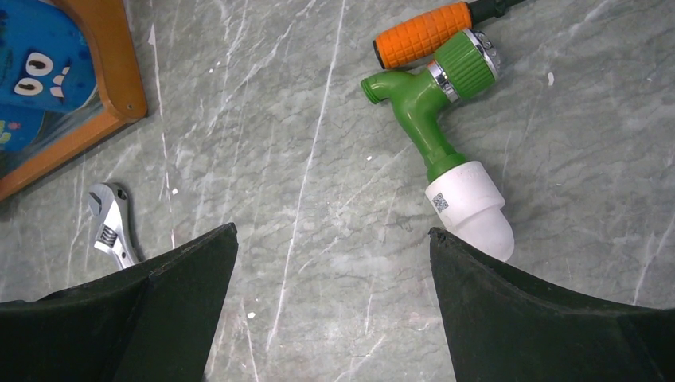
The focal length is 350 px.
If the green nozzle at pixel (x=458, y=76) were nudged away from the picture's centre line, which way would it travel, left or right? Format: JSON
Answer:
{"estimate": "right"}
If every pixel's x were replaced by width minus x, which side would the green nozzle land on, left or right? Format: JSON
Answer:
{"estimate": "left"}
